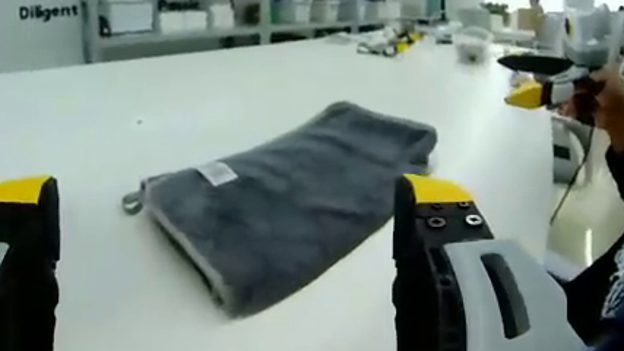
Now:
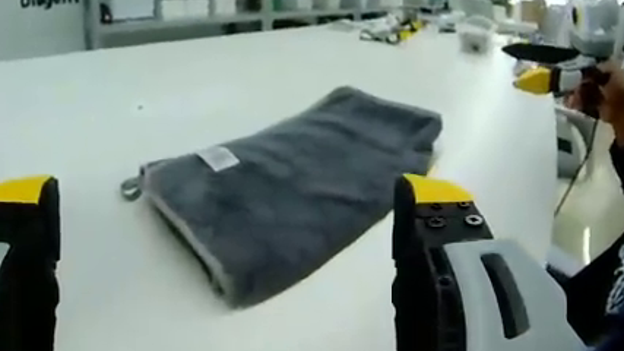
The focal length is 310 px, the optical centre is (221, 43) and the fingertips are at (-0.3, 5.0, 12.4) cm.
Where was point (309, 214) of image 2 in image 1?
[306, 227]
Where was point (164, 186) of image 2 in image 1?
[164, 200]
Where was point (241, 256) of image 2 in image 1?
[239, 269]
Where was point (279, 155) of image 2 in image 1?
[277, 170]
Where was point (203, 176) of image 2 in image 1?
[202, 190]
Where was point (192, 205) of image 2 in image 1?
[192, 219]
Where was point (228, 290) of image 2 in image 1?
[227, 300]
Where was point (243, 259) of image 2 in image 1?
[242, 272]
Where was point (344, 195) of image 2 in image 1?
[341, 208]
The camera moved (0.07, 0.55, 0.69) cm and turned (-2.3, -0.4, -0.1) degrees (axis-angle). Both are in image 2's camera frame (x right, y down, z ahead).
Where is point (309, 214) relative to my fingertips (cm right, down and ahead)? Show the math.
In image 1: (306, 227)
Lens distortion: too large to triangulate
Depth ≈ 21.4 cm
Right of the camera ≈ 7.0 cm
Down from the camera ≈ 13.6 cm
From the fingertips = (right, down, depth) - fingertips = (7.0, 13.6, 21.4) - (-0.3, 5.0, 12.4) = (7.3, 8.6, 9.0) cm
Between the fingers? no
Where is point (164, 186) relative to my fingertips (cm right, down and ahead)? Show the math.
In image 1: (164, 200)
Lens distortion: too large to triangulate
Depth ≈ 25.9 cm
Right of the camera ≈ -5.2 cm
Down from the camera ≈ 13.0 cm
From the fingertips = (right, down, depth) - fingertips = (-5.2, 13.0, 25.9) - (-0.3, 5.0, 12.4) = (-4.9, 8.0, 13.5) cm
Between the fingers? no
